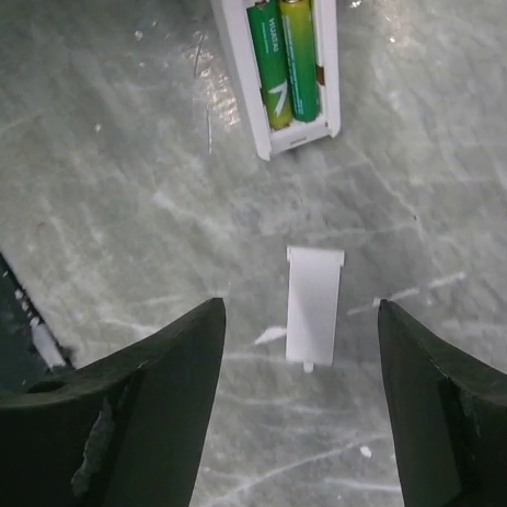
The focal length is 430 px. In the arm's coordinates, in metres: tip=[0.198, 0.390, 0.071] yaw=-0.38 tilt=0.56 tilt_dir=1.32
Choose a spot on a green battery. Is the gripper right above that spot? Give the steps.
Green battery: pixel (264, 16)
Spot straight below the gripper: (315, 256)
Gap right in the picture ≈ -0.009 m
Gap up in the picture ≈ 0.091 m
Picture right, in the arm's axes = (cos(yaw), sin(yaw)) = (cos(-0.38), sin(-0.38)) = (0.929, -0.371)
Picture up, in the arm's axes = (-sin(yaw), cos(yaw)) = (0.371, 0.929)
Move = gap right · picture right + gap up · picture up = -0.009 · (0.929, -0.371) + 0.091 · (0.371, 0.929) = (0.025, 0.088) m
New position = tip + move = (0.198, 0.390) + (0.025, 0.088) = (0.223, 0.478) m
Length of the move = √(0.025² + 0.088²) = 0.091 m
Lined up (within 0.02 m)? 0.091 ≥ 0.02, so no
